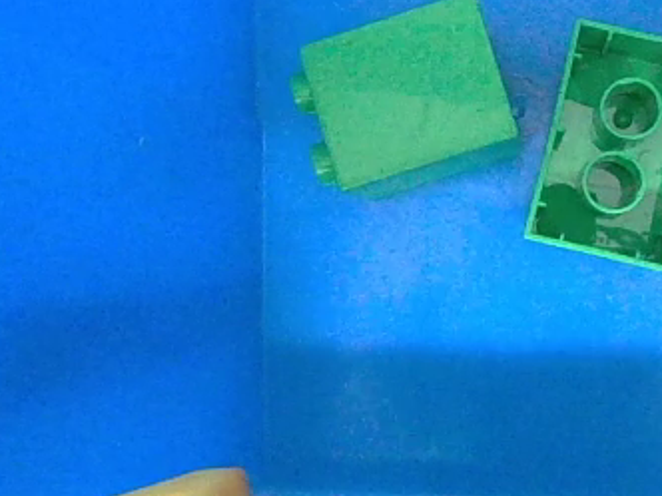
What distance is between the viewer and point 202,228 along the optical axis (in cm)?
17.0

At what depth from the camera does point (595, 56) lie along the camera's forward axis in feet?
0.555

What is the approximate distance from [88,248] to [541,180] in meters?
0.087

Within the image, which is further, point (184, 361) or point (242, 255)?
point (242, 255)

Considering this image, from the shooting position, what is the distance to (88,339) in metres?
0.132

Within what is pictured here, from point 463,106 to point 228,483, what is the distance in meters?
0.095

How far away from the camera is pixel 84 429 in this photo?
13.2 cm

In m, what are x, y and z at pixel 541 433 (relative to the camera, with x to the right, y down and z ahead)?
(0.050, 0.044, 0.183)

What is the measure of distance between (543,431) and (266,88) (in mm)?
108

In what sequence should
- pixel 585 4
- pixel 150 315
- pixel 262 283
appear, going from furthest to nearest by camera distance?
pixel 262 283 > pixel 585 4 > pixel 150 315

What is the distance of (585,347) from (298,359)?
7.0 centimetres

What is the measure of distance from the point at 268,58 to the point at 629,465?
0.133 m

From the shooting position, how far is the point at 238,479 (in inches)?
3.66

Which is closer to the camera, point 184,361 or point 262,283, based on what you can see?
point 184,361

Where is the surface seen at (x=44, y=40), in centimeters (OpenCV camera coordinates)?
(-4.2, -3.1, 12.1)

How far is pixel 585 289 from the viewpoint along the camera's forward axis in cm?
17.9

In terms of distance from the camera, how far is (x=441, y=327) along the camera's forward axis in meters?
0.188

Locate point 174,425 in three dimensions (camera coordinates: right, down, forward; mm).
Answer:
(-30, 34, 159)

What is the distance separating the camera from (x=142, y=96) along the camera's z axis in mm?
147

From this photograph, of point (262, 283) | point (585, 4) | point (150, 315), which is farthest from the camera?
point (262, 283)

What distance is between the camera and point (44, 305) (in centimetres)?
12.2

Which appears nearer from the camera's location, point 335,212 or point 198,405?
point 198,405

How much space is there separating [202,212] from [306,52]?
40 millimetres
